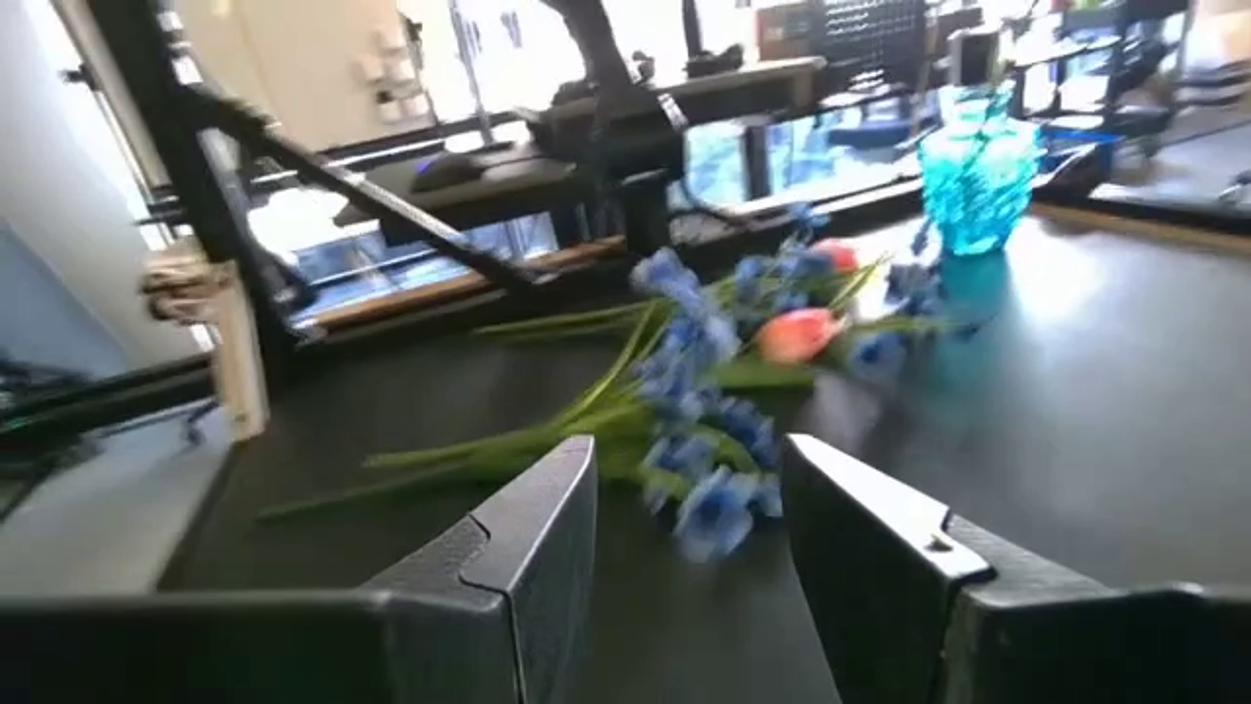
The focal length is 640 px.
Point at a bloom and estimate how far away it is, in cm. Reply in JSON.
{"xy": [792, 339], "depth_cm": 39.8}
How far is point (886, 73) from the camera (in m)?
2.422
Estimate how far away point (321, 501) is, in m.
0.369
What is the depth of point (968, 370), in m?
0.383
